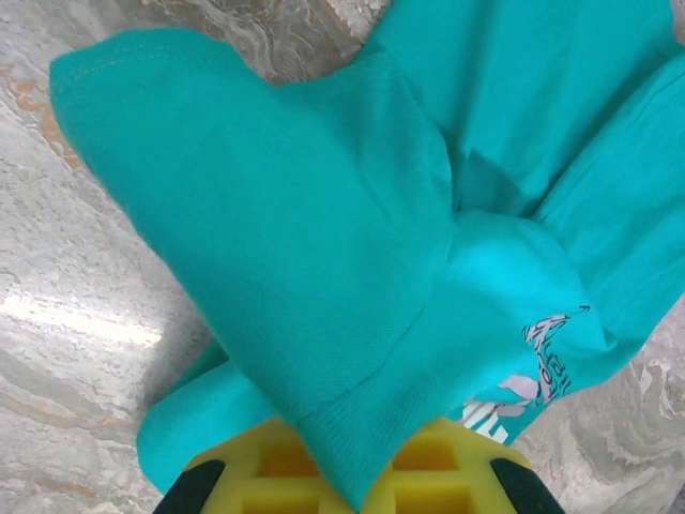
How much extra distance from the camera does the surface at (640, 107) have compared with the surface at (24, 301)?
11.1 cm
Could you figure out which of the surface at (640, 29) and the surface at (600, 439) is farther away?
the surface at (600, 439)
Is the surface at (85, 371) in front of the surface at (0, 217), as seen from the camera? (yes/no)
no
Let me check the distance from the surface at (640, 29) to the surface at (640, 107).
5.1 cm
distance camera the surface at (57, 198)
18.2 cm
